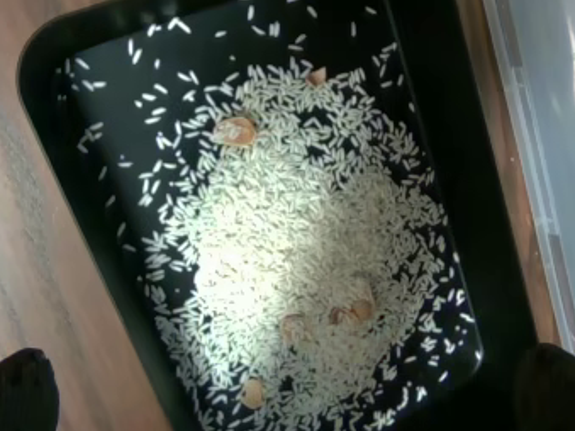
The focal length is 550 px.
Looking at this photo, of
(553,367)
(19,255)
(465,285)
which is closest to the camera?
(553,367)

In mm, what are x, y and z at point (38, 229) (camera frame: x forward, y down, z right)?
(245, 6, -111)

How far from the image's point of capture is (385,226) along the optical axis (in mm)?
300

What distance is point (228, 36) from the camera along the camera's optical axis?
25.3 centimetres

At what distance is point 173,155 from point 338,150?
0.084 meters

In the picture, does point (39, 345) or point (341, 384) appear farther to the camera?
point (341, 384)

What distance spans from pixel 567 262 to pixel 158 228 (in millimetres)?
255

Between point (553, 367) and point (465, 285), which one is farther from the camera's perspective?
point (465, 285)

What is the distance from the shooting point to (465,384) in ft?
1.120

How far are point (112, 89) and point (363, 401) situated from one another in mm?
215

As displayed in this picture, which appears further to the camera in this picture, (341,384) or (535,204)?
(535,204)

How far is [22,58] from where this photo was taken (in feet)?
0.640

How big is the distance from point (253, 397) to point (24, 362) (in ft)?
0.721

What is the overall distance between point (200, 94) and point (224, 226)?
64 mm

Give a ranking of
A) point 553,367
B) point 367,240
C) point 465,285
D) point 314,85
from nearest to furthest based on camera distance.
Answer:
point 553,367, point 314,85, point 367,240, point 465,285

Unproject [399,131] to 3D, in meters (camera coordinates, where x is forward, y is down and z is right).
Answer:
(0.292, -0.045, 0.060)

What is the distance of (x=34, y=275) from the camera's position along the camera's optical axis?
0.249 metres

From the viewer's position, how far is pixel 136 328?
25.7 centimetres

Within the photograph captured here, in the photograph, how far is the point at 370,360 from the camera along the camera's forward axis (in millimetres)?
314

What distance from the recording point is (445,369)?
33.4 cm

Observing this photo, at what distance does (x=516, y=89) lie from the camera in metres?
0.312

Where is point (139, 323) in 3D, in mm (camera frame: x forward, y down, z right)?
(261, 50, -69)

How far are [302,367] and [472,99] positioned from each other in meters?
0.163
